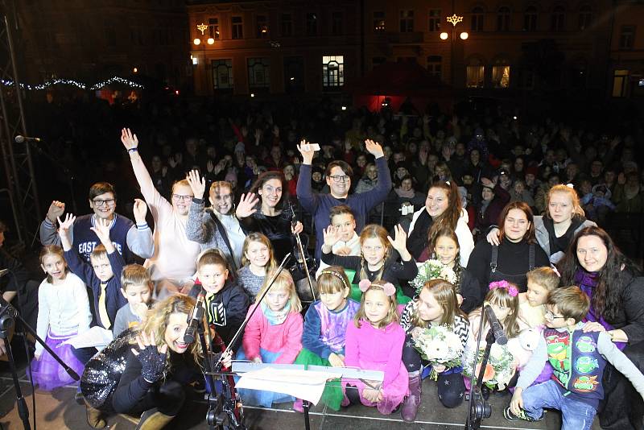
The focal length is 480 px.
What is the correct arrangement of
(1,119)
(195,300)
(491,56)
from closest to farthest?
(195,300)
(1,119)
(491,56)

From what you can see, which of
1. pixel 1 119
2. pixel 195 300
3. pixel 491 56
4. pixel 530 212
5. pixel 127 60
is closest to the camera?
pixel 195 300

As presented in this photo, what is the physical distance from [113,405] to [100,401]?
141mm

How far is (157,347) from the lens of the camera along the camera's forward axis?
299 cm

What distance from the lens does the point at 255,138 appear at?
1116 cm

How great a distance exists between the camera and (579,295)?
3146 millimetres

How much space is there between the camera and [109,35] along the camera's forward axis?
113 feet

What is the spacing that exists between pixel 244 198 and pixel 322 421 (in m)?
2.12

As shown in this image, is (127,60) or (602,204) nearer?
(602,204)

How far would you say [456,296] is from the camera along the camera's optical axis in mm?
3467

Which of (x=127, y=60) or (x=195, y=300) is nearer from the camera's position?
(x=195, y=300)

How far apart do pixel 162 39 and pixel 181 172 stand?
31.5 meters

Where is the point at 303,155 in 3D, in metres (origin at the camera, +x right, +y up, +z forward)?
(-0.17, 0.56, 4.49)

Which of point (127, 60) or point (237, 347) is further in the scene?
point (127, 60)

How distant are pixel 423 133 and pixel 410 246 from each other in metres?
7.66

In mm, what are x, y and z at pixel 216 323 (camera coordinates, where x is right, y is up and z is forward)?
(-815, -840, 3740)

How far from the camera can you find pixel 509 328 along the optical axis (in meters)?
3.48

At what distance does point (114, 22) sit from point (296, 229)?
36.2 metres

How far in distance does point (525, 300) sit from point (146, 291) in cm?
286

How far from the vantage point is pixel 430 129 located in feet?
40.0

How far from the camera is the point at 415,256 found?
4.52 meters

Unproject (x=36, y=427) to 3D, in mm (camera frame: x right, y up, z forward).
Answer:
(-2054, -1533, 3471)

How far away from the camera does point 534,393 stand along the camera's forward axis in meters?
3.28
